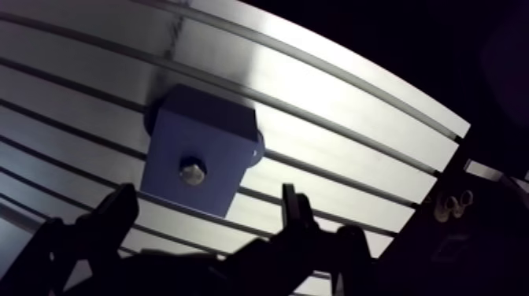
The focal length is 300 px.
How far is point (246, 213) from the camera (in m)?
0.332
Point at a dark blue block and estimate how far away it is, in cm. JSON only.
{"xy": [205, 131], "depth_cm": 20.7}
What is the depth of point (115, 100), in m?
0.268
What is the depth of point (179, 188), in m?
0.228
